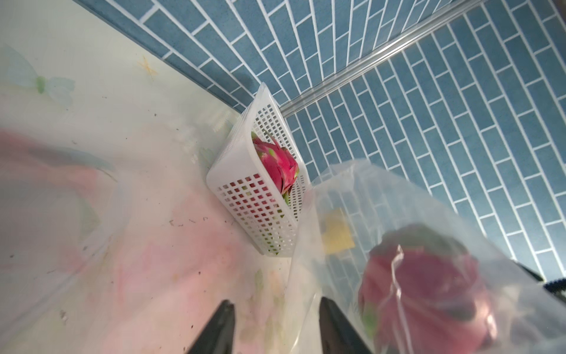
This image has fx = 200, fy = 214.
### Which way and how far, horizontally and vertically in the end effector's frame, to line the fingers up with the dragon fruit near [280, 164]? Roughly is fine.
1 centimeter right; 4 centimeters down.

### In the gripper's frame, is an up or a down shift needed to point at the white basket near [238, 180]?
Down.

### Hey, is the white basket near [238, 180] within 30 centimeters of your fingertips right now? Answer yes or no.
Yes.

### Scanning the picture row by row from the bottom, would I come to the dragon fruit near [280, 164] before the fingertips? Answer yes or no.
No.

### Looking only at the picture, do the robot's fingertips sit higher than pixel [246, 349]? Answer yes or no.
Yes.

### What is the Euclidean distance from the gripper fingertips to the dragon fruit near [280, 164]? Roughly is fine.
31 centimeters.

